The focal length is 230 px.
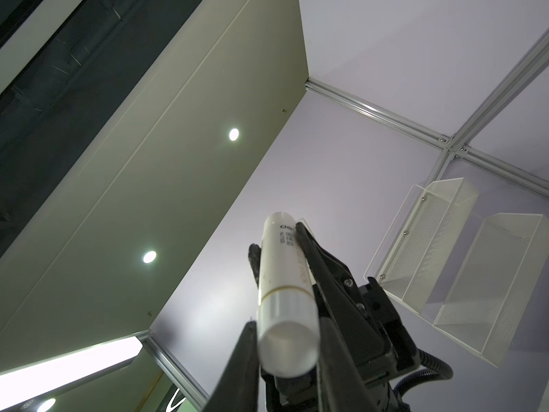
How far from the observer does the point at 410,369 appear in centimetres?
13.7

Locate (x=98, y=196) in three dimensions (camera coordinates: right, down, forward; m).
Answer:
(-1.211, -0.060, 1.665)

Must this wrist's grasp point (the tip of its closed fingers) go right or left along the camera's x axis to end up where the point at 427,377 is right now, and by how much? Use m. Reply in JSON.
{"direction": "right", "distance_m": 0.125}

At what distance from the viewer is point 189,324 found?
2.591 feet

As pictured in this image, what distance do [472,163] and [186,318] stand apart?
103.4 cm

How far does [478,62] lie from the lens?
477mm

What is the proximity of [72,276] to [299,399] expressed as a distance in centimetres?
225.9

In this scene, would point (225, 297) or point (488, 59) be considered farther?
point (225, 297)

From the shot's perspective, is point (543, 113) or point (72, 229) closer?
point (543, 113)

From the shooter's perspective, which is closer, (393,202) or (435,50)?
(435,50)

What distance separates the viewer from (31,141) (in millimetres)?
1457

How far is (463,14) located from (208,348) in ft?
3.341

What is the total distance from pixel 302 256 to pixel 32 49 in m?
1.507

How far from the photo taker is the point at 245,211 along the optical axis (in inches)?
32.90

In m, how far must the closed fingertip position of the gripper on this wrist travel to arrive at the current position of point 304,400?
0.076

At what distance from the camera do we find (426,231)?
2.134 ft

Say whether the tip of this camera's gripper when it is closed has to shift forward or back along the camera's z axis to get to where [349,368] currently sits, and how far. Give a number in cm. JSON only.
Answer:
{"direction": "back", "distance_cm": 2.8}

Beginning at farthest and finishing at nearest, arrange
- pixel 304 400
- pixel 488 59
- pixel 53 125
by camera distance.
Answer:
pixel 53 125, pixel 488 59, pixel 304 400

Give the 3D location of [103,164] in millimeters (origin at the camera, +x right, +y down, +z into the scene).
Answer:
(-1129, -256, 1590)

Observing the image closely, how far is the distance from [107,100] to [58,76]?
0.268 meters

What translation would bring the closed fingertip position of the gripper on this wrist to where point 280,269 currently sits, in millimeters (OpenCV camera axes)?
(-3, -23, 6)

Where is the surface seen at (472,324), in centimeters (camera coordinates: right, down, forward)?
(49.2, 27.4, 55.2)

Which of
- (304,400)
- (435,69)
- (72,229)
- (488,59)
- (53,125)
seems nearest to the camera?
(304,400)

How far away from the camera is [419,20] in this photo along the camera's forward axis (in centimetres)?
48.0

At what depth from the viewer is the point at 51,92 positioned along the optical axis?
4.473 ft

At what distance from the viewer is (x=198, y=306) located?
797 mm

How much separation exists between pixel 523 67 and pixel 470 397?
712 mm
